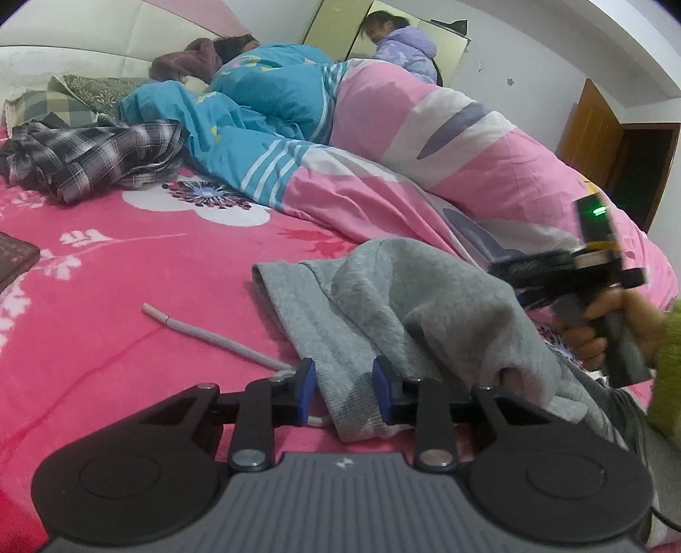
Along the camera's viewing axis, point 482,240 is 44 centimetres out.
From the camera's viewpoint, the closer of point 275,203 and point 524,350 is point 524,350.
Point 438,146 is at a depth of 44 centimetres.
Between point 98,205 and point 412,145, the one lying at greater depth is point 412,145.
The distance between the lens and point 520,65 is 182 centimetres.
